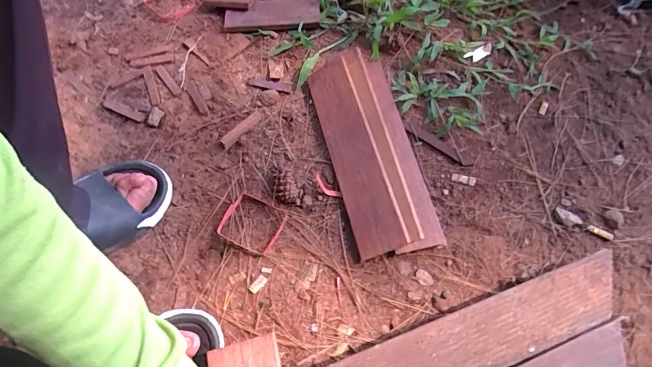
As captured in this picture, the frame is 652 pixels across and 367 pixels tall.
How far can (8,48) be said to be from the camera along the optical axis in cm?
33.1

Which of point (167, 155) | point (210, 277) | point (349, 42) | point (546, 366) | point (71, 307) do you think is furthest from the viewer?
point (349, 42)

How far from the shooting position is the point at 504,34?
0.652 meters

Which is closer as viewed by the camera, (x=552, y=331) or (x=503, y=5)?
(x=552, y=331)

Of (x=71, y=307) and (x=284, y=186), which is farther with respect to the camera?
(x=284, y=186)

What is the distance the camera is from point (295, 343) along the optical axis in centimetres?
44.5

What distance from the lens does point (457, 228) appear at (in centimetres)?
51.3

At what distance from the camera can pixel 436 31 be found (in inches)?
25.71

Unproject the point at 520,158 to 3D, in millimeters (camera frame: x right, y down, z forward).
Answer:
(273, -34, 552)

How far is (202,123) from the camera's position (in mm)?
589

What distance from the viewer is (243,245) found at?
1.647 ft

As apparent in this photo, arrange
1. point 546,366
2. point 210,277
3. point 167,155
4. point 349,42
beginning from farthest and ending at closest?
1. point 349,42
2. point 167,155
3. point 210,277
4. point 546,366

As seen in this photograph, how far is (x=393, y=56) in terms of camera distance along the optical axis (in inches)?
24.89

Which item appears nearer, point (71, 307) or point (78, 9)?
point (71, 307)

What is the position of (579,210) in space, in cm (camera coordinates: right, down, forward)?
(33.8, 3.6, 52.7)

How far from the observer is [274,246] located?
501 mm

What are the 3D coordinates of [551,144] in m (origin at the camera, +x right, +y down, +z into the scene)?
(0.323, -0.056, 0.565)

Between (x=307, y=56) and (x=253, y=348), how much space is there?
44.7cm

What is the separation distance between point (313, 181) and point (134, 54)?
1.232 ft

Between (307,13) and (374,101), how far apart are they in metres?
0.224

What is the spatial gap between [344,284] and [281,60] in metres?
0.366

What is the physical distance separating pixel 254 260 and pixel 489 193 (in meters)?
0.323

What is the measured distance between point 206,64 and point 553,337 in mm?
600
